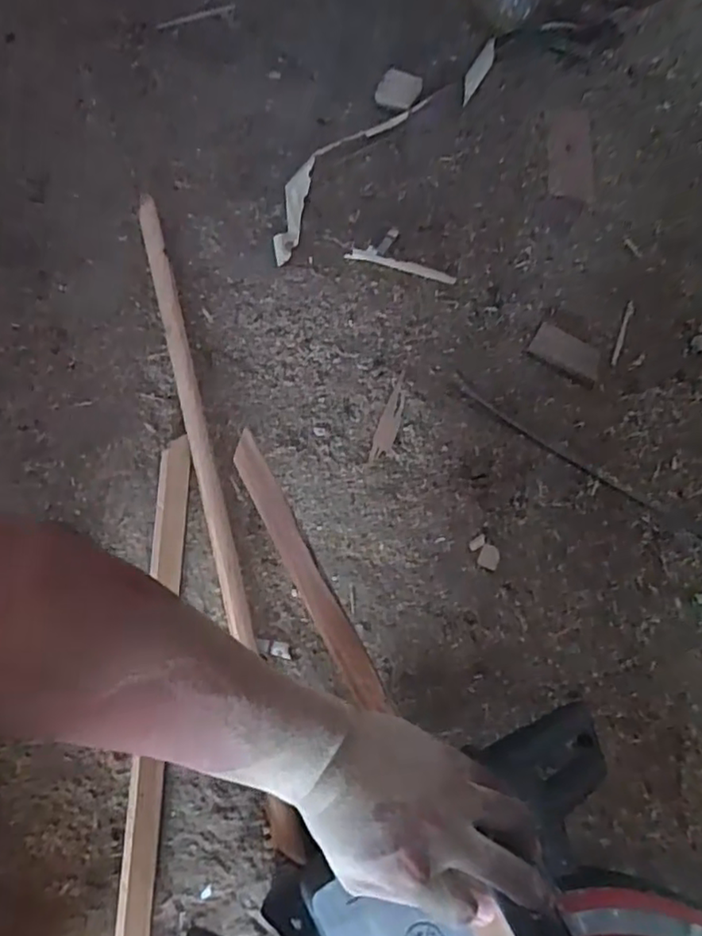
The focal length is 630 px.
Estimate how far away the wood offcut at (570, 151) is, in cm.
64.7
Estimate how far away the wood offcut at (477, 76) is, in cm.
66.8
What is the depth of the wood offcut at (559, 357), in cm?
59.5
